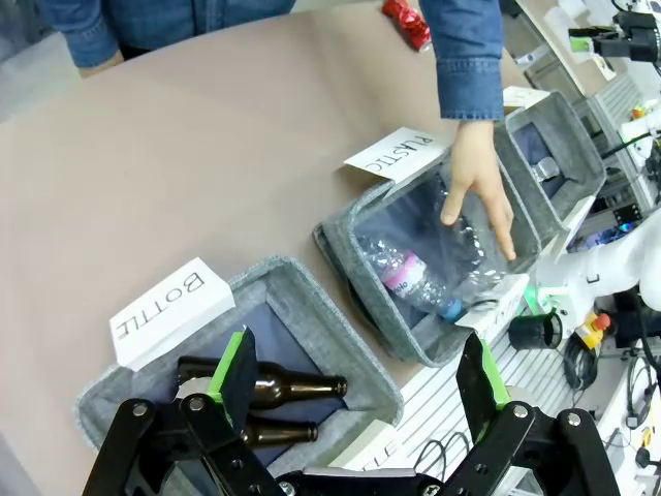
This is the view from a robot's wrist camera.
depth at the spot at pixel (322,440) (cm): 41.1
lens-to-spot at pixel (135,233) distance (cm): 40.6
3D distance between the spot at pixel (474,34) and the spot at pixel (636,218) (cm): 161.2
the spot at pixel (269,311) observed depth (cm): 44.2
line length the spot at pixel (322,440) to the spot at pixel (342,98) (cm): 48.5
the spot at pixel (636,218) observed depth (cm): 133.5
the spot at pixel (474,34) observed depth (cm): 34.7
